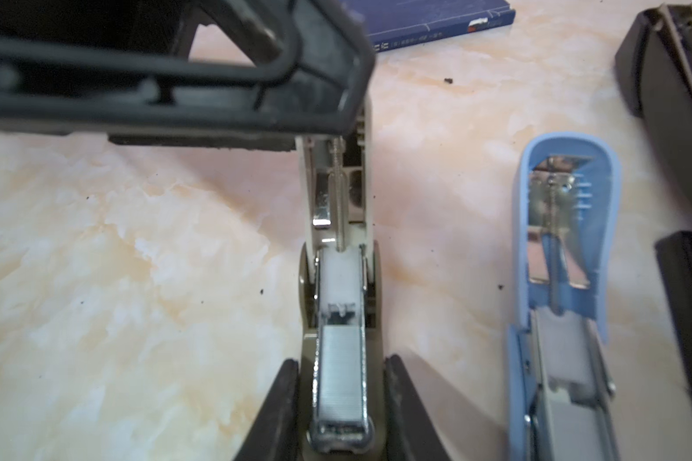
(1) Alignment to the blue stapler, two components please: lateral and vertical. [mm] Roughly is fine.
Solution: 79 to the right, 49 up
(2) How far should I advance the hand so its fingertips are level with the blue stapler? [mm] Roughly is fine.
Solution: 30
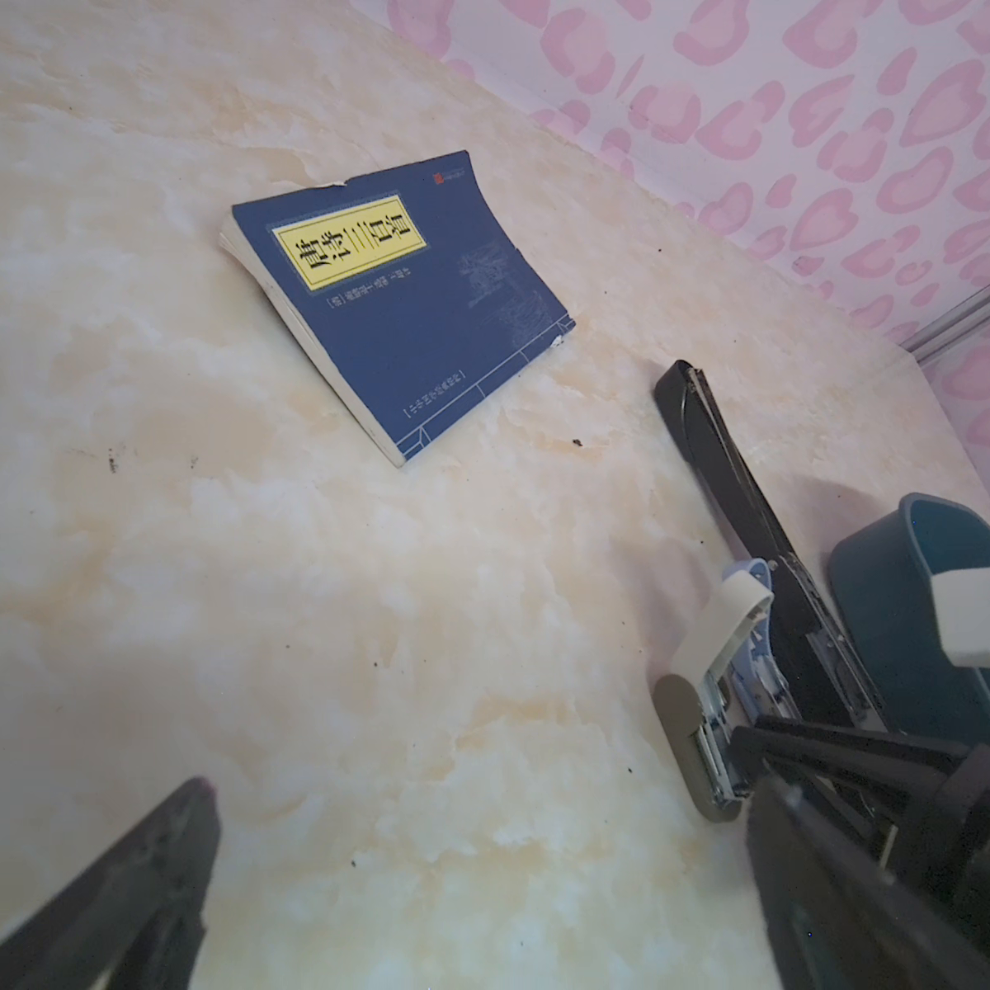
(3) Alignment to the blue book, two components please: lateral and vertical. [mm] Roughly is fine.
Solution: 28 to the left, 37 up
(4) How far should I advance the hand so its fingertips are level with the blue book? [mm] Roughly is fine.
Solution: 246
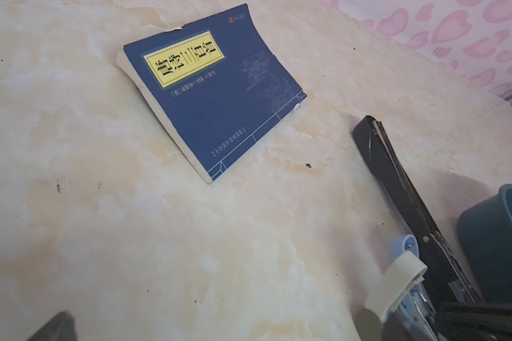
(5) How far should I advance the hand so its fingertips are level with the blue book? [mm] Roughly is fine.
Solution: 246
